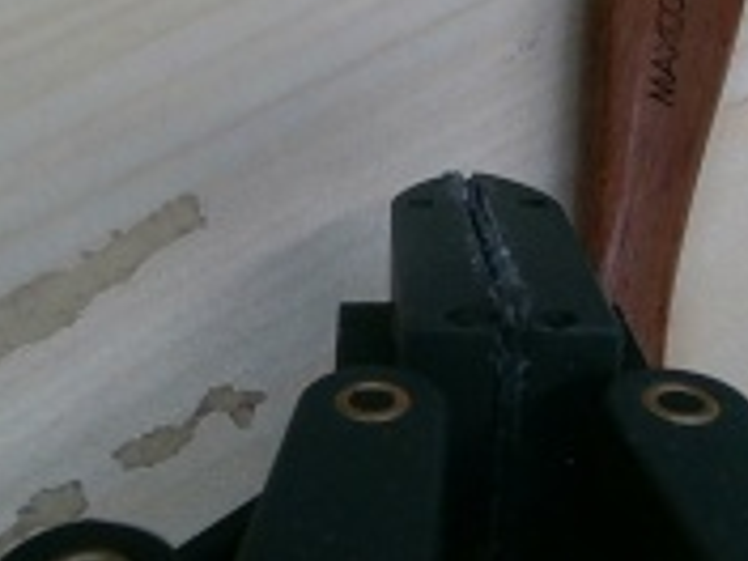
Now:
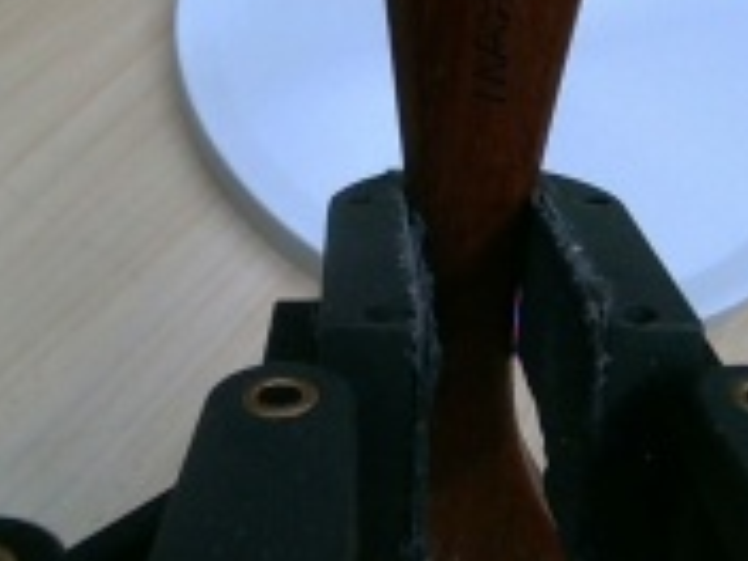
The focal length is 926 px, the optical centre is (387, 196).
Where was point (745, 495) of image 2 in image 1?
on the gripper
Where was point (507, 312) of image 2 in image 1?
moved
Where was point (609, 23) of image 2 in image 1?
out of view
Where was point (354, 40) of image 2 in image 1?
out of view
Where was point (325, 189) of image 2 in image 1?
out of view
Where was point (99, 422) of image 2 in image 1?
out of view
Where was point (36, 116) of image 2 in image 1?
out of view
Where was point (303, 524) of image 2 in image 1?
on the gripper
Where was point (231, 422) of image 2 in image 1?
on the gripper
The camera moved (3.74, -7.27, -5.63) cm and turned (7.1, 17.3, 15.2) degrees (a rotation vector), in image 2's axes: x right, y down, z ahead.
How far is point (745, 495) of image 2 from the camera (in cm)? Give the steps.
In image 1: it moves with the camera, so can't triangulate
Estimated depth ≈ 6.2 cm
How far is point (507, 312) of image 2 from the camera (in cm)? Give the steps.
In image 1: it moved, so can't triangulate
Estimated depth ≈ 9.9 cm
